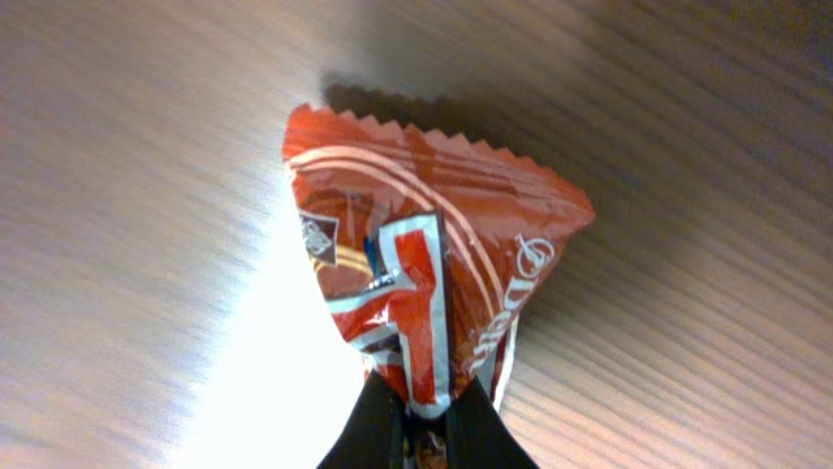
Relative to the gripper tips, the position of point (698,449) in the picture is lower.
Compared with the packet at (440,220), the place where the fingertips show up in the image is lower.
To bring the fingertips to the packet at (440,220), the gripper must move 5mm right, 42mm up and 3mm back.
